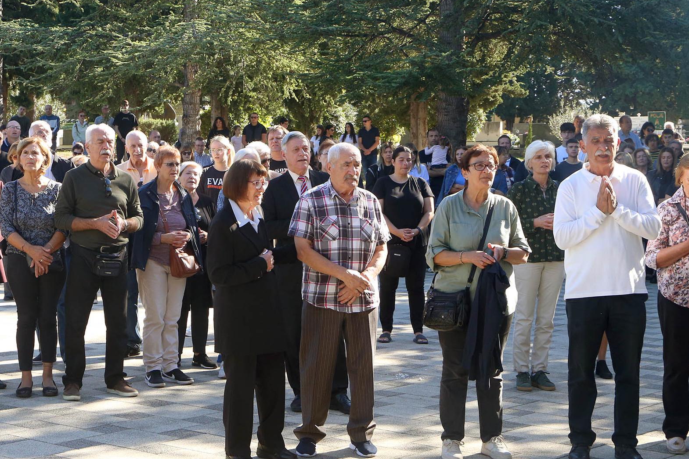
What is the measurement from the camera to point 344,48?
2501 centimetres

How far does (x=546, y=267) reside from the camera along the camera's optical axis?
7.72 m

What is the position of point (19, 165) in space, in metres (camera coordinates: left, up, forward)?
(2.85, 0.56, 8.39)

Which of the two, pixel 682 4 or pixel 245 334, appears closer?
pixel 245 334

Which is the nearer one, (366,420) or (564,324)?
(366,420)

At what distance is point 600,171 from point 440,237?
102 centimetres

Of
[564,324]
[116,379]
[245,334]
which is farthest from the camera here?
[564,324]

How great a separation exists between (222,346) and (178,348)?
104 inches

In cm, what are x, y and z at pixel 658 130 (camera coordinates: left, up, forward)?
(-1010, 319, 3082)

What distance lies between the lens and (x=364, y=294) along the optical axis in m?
5.79

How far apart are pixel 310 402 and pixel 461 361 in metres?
0.95

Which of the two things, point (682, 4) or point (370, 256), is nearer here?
point (370, 256)

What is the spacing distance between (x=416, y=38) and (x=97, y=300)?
14.5 m

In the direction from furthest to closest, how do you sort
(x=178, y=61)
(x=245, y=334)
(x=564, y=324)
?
(x=178, y=61) → (x=564, y=324) → (x=245, y=334)

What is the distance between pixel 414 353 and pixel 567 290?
11.3 ft

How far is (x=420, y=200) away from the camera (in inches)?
373

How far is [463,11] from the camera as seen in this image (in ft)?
77.0

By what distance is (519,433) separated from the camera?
622 centimetres

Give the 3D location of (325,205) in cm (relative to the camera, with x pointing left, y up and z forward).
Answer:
(12, 15, 581)

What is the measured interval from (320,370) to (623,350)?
5.84 feet

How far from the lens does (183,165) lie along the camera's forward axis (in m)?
8.31

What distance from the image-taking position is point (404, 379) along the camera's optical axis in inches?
310

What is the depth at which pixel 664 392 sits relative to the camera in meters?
5.92
